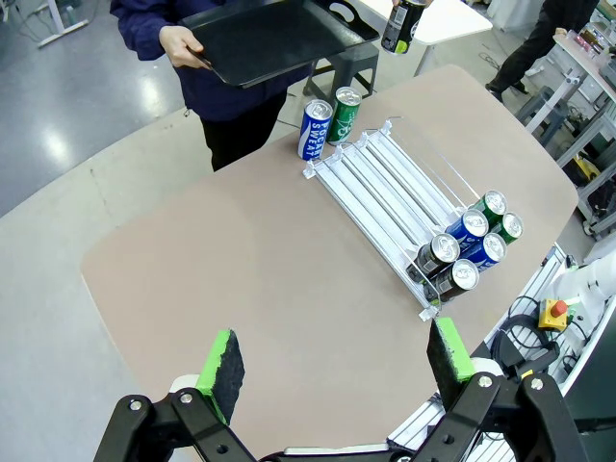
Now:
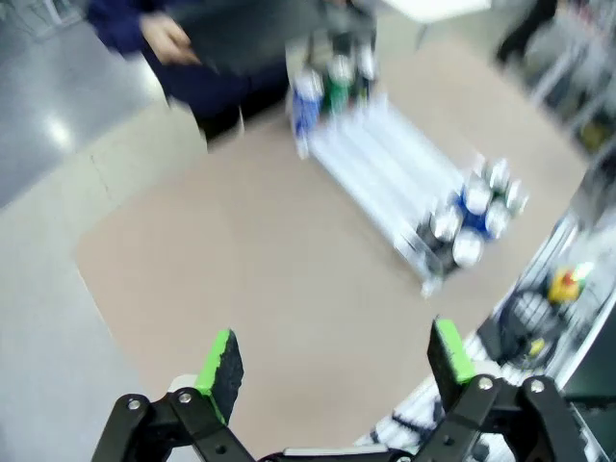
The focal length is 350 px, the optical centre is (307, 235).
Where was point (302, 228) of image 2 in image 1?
[305, 249]
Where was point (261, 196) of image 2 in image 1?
[265, 216]
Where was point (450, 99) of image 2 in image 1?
[450, 130]
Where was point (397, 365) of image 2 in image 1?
[395, 386]
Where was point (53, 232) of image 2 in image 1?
[46, 242]
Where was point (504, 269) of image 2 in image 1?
[499, 294]
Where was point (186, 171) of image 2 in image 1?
[192, 188]
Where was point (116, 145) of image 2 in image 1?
[115, 160]
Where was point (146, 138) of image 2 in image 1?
[145, 154]
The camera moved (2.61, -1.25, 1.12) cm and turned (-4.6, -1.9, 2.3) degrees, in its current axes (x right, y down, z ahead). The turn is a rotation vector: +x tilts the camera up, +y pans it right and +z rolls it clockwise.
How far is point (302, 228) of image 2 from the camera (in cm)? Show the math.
Same point in image 1: (305, 249)
Lens distortion: small
Without the rotation = (305, 249) rotated by (4.6, 1.9, -2.3) degrees = (317, 221)
Shift in x = 317 − 302 = 15 px
Pixels from centre = 317 − 307 = 10 px
Depth = (focal length × move right − pixels from centre × move ahead) ÷ shift = (350 × 2.61 − 10 × 1.12) ÷ 15 = (913.5 − 11.2) ÷ 15 = 902.3 ÷ 15 = 60.2 cm
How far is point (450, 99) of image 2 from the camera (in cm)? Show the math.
Same point in image 1: (450, 130)
Lens distortion: too large to triangulate
Depth by eye ≈ 76.3 cm
